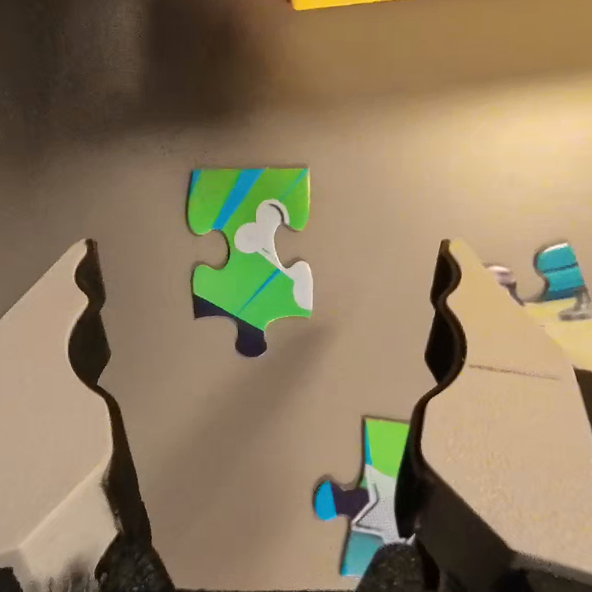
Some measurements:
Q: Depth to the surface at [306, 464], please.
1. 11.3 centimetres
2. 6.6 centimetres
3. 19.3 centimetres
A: 3. 19.3 centimetres
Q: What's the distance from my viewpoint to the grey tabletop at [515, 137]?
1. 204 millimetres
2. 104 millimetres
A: 1. 204 millimetres
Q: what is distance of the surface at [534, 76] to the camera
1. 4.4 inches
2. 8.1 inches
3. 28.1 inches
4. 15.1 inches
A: 2. 8.1 inches
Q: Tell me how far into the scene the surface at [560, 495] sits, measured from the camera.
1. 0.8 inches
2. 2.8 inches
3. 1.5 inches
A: 2. 2.8 inches
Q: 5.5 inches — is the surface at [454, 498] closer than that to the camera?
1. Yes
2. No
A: 1. Yes
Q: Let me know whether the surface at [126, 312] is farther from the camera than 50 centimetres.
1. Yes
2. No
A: 2. No
